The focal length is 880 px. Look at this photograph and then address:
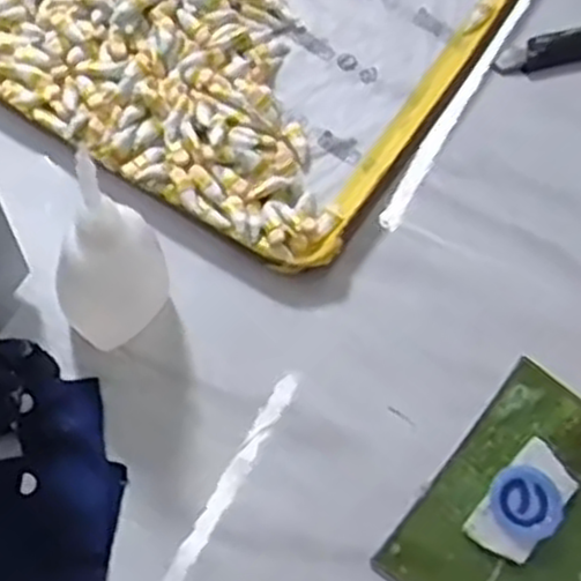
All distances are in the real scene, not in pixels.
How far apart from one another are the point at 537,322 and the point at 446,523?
0.314ft

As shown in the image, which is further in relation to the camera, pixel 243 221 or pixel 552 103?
pixel 552 103

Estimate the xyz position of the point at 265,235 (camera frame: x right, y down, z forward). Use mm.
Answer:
(-11, -23, 369)

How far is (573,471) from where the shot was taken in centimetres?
34.5

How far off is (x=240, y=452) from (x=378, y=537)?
0.061 metres

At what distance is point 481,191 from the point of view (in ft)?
1.303

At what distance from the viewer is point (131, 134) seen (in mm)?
376

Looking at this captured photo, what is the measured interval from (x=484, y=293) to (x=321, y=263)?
0.073m

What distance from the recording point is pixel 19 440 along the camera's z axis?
334mm

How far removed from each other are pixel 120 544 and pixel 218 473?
45 mm

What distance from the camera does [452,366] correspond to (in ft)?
1.188

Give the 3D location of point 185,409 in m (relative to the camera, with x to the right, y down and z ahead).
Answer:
(-0.042, 0.048, 0.348)

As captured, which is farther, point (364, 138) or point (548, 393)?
point (364, 138)

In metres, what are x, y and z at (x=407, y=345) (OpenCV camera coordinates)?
(0.048, 0.023, 0.365)

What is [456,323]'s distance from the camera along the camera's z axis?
37.1 centimetres

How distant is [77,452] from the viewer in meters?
0.328

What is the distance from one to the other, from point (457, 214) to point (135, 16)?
0.555 ft

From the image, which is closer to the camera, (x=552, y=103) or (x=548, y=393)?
(x=548, y=393)

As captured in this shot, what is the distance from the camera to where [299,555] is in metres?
0.329

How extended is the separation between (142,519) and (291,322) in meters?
0.100

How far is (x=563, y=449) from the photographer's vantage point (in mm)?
348
